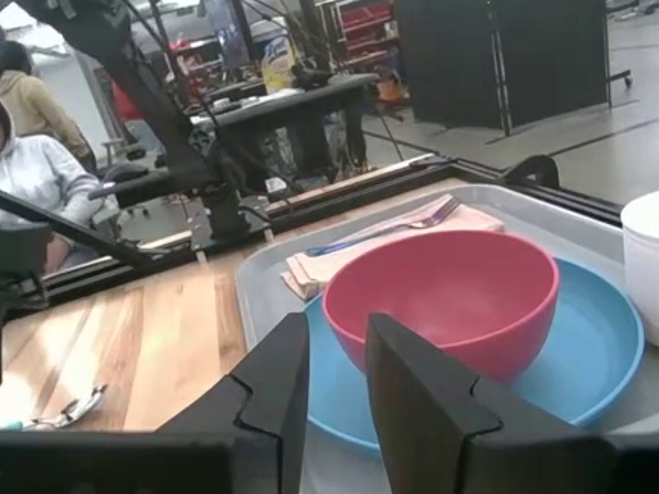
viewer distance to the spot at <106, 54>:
55 cm
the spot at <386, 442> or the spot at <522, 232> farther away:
The spot at <522, 232>
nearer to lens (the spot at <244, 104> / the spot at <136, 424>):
The spot at <136, 424>
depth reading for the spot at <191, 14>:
403 cm
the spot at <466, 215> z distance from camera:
63 cm
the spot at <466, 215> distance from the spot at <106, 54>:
48 cm
